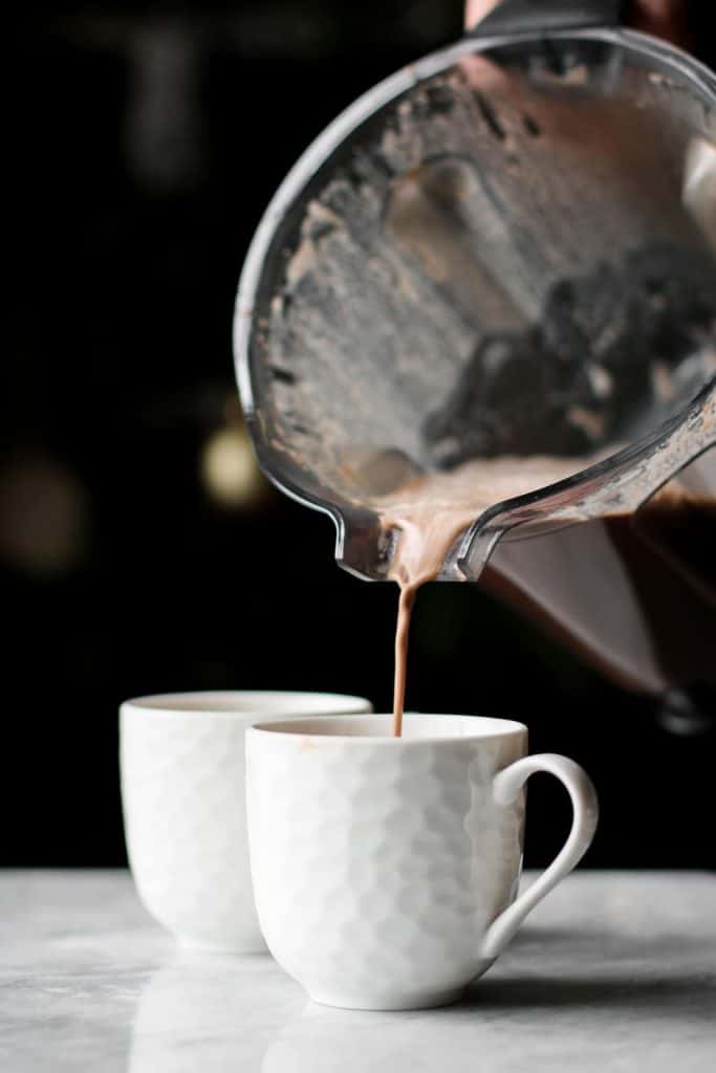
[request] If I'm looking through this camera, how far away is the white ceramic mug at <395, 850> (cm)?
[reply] 68.0 centimeters.
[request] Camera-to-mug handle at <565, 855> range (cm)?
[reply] 68.7 centimeters.
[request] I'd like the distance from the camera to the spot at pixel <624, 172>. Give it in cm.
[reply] 85.6 centimeters.
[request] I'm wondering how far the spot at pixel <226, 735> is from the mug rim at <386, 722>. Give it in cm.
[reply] 5.3 centimeters.
